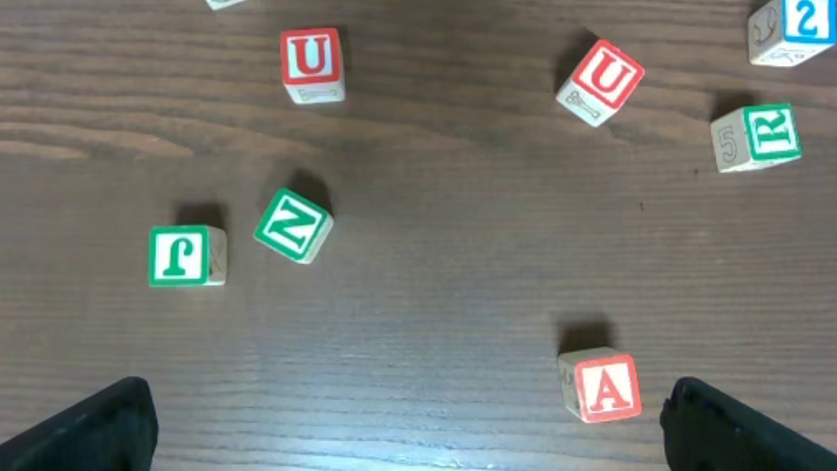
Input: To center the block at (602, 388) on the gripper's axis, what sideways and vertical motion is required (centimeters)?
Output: 9.8 centimeters right, 12.0 centimeters down
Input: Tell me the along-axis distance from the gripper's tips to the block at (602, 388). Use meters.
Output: About 0.132 meters
